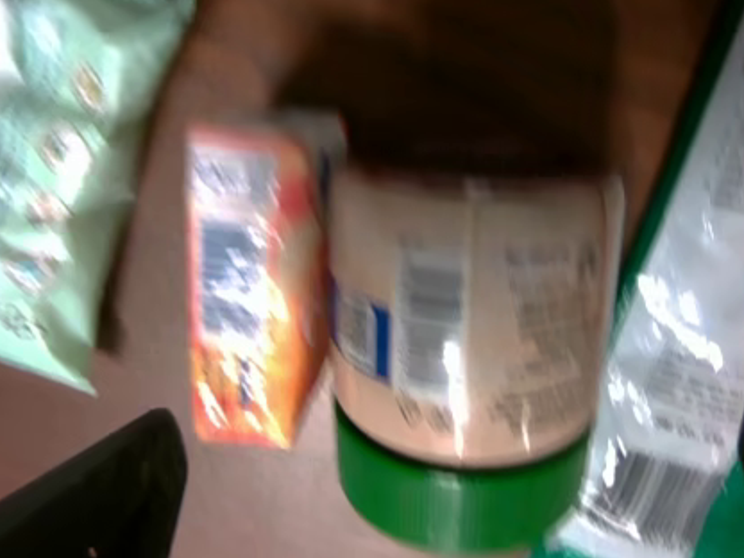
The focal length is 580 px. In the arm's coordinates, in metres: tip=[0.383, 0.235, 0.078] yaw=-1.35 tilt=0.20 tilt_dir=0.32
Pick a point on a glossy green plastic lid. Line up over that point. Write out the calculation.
Glossy green plastic lid: at (455, 510)
Going straight down, the gripper lands at: (448, 394)
Error right in the image ≈ 0.002 m
Error up in the image ≈ -0.028 m
Image right, in the arm's axes = (cos(yaw), sin(yaw)) = (cos(-1.35), sin(-1.35)) = (0.219, -0.976)
Image up, in the arm's axes = (-sin(yaw), cos(yaw)) = (0.976, 0.219)
Move = error right · image right + error up · image up = 0.002 · (0.219, -0.976) + (-0.028) · (0.976, 0.219) = (-0.027, -0.008) m
Target = tip + move = (0.383, 0.235) + (-0.027, -0.008) = (0.356, 0.227) m
Length of the move = √((-0.027)² + (-0.008)²) = 0.028 m
Lined up before moving (within 0.02 m)? 0.028 ≥ 0.02, so no
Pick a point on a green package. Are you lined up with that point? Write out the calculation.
Green package: at (36, 8)
Going straight down, the gripper lands at: (448, 394)
Error right in the image ≈ -0.097 m
Error up in the image ≈ 0.077 m
Image right, in the arm's axes = (cos(yaw), sin(yaw)) = (cos(-1.35), sin(-1.35)) = (0.219, -0.976)
Image up, in the arm's axes = (-sin(yaw), cos(yaw)) = (0.976, 0.219)
Move = error right · image right + error up · image up = -0.097 · (0.219, -0.976) + 0.077 · (0.976, 0.219) = (0.054, 0.112) m
Target = tip + move = (0.383, 0.235) + (0.054, 0.112) = (0.437, 0.347) m
Length of the move = √(0.054² + 0.112²) = 0.124 m
Lined up (within 0.02 m)? 0.124 ≥ 0.02, so no
